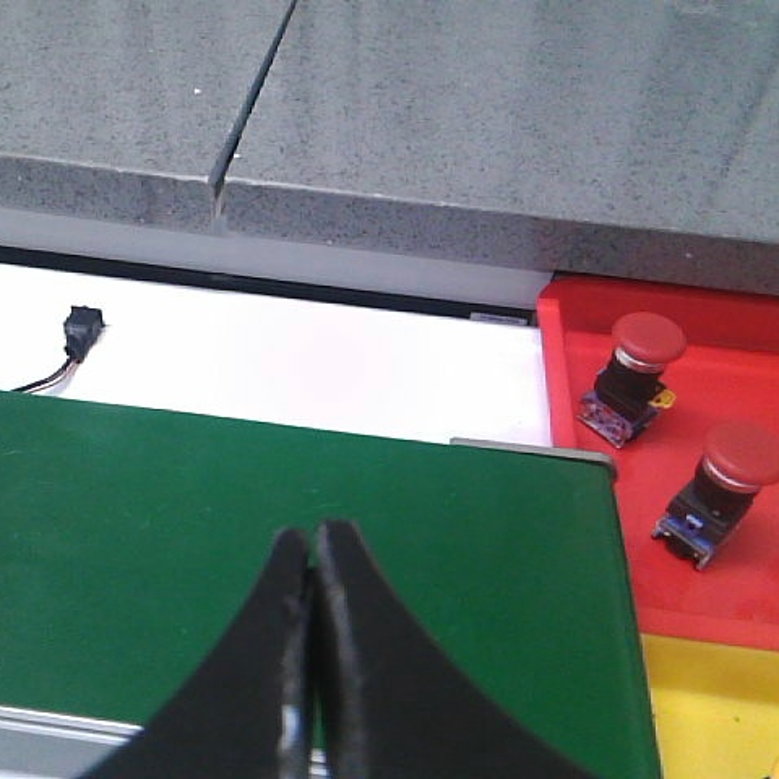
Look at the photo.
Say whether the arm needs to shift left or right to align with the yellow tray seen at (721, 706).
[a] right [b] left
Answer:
a
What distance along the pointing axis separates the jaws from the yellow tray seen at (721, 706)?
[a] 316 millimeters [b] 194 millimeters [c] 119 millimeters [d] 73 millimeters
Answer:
b
